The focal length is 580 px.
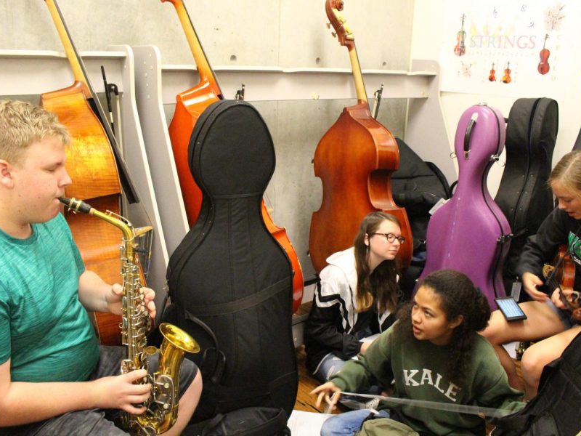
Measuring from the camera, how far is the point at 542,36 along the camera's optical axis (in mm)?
2901

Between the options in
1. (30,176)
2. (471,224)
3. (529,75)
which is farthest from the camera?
(529,75)

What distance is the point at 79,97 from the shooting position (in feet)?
6.25

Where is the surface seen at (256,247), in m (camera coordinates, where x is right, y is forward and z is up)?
(-0.11, 1.81, -0.09)

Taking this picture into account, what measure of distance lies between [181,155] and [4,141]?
971 millimetres

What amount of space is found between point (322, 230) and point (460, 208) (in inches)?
26.2

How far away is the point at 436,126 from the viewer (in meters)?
3.29

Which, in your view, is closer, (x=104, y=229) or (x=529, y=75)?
(x=104, y=229)

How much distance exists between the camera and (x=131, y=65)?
2.08 m

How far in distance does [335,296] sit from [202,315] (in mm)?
676

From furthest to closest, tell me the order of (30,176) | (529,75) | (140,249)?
(529,75) → (140,249) → (30,176)

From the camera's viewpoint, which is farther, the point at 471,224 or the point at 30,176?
the point at 471,224

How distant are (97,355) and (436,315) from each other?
942mm

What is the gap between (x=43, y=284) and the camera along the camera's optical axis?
1.36 metres

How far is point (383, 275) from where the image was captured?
233 centimetres

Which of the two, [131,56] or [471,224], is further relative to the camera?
[471,224]

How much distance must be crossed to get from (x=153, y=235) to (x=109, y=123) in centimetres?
44

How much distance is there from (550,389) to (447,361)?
0.35 metres

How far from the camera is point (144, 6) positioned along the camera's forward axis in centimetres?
237

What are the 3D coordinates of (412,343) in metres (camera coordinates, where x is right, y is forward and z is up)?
(0.37, 1.74, -0.38)

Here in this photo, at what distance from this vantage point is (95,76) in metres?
2.13

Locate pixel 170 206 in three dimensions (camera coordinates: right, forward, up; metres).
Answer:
(-0.45, 2.20, 0.04)

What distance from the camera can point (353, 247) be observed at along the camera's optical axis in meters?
2.36
